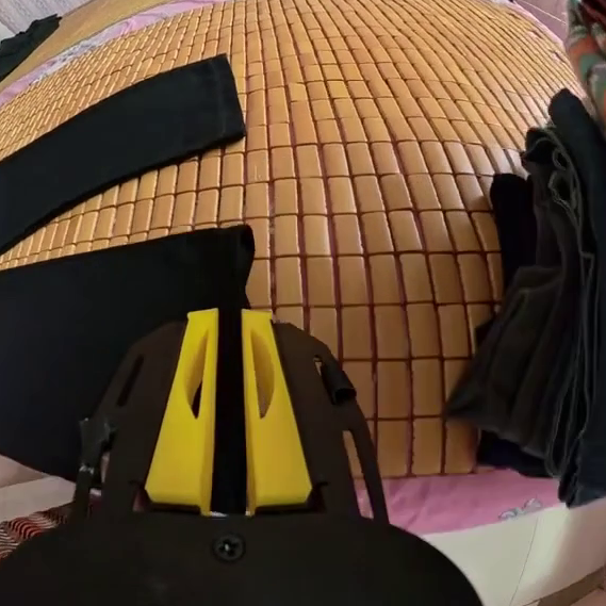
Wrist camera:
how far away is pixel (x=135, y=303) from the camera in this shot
205 millimeters, roughly.
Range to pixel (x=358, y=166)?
About 237 millimeters.
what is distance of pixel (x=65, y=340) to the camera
200 millimeters, roughly.
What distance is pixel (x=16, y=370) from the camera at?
I'd say 195 millimeters.
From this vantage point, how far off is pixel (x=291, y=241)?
I'd estimate 218 millimeters.
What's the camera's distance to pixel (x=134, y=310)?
Approximately 203 millimeters.
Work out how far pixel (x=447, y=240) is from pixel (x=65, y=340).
Roughly 322 millimeters in a straight line.
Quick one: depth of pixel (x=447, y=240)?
Depth: 212 millimeters.
